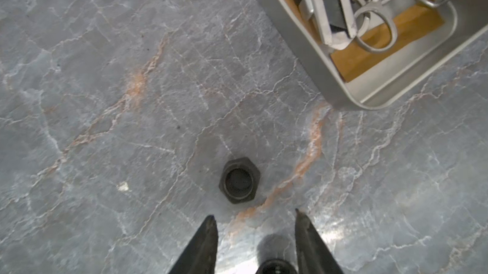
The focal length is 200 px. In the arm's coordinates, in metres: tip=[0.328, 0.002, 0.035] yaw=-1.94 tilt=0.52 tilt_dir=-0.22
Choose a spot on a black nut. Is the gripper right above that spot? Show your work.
Black nut: pixel (240, 175)
Spot straight below the gripper: (256, 204)
Error right in the image ≈ -0.008 m
Error up in the image ≈ 0.018 m
Image right, in the arm's axes = (cos(yaw), sin(yaw)) = (cos(-1.94), sin(-1.94)) = (-0.361, -0.933)
Image up, in the arm's axes = (-sin(yaw), cos(yaw)) = (0.933, -0.361)
Move = error right × image right + error up × image up = -0.008 × (-0.361, -0.933) + 0.018 × (0.933, -0.361) = (0.020, 0.001) m
Goal = tip + move = (0.328, 0.002) + (0.020, 0.001) = (0.348, 0.003) m
Distance to move = √(0.020² + 0.001²) = 0.02002 m
Lined up (within 0.02 m)? 0.02002 ≥ 0.02, so no
